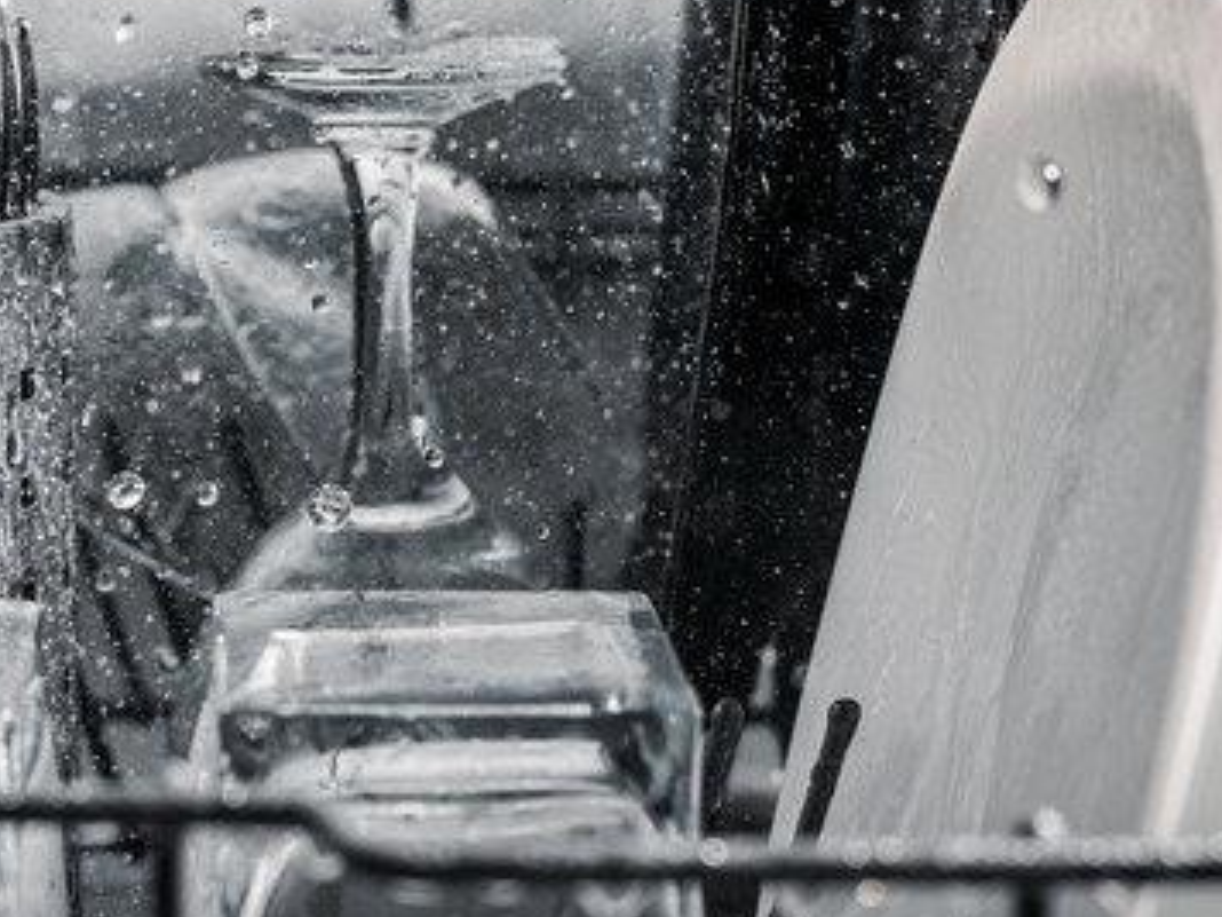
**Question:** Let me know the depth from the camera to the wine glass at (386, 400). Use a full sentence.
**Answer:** The wine glass at (386, 400) appears at a camera distance of 756 mm.

